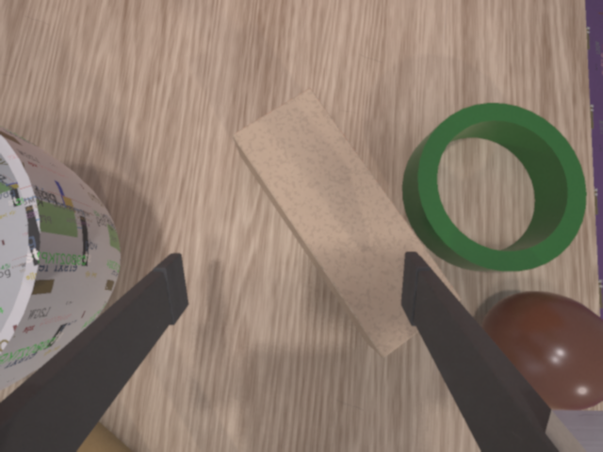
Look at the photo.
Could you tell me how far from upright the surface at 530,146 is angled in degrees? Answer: 0 degrees
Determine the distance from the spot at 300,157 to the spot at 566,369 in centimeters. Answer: 15.3 cm
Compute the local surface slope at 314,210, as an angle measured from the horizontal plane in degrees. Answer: 0 degrees
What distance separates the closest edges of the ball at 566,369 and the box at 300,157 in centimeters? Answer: 2.2 cm
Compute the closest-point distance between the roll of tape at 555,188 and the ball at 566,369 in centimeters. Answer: 1.1 cm
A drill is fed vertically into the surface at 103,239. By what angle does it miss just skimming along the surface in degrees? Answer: 8 degrees
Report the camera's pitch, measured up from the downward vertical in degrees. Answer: 8 degrees
